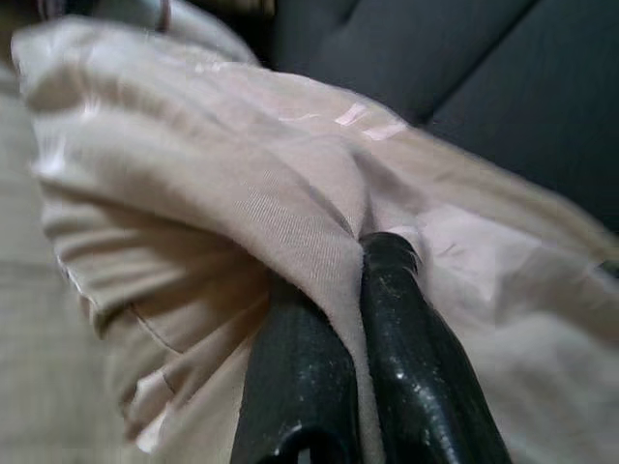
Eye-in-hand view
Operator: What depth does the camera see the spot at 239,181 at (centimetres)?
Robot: 8.6 centimetres
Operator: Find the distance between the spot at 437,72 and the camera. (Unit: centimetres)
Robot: 49.6 centimetres
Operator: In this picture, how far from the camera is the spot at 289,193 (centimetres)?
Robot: 8.1 centimetres
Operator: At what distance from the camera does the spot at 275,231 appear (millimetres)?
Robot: 72 millimetres
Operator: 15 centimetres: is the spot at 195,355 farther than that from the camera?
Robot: no
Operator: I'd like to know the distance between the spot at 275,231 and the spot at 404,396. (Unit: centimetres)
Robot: 3.5 centimetres
